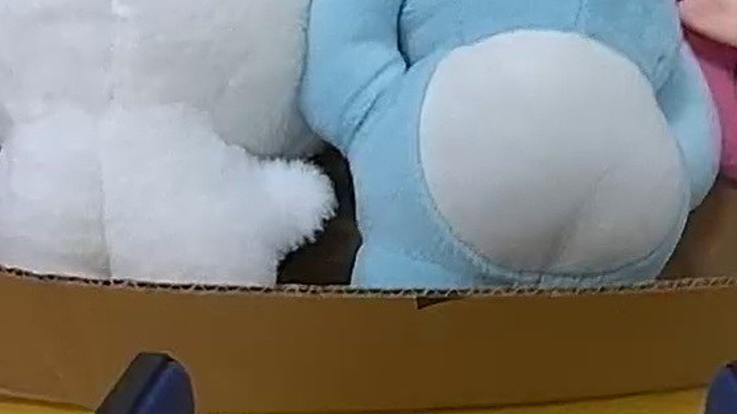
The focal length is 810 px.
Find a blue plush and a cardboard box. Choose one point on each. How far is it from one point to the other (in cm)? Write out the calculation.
Blue plush: at (504, 78), depth ≈ 26.0 cm
Cardboard box: at (306, 346), depth ≈ 24.0 cm
Offset in the image plane ≈ 10.3 cm
Depth offset = 26.0 − 24.0 = 2.0 cm
Straight-line distance = √(offset in the image plane² + depth offset²) = √(10.3² + 2.0²) = 10.5 cm
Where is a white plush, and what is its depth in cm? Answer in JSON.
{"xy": [129, 42], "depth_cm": 28.7}
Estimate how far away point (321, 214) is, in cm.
28.4
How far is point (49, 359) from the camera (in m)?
0.24
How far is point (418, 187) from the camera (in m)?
0.26
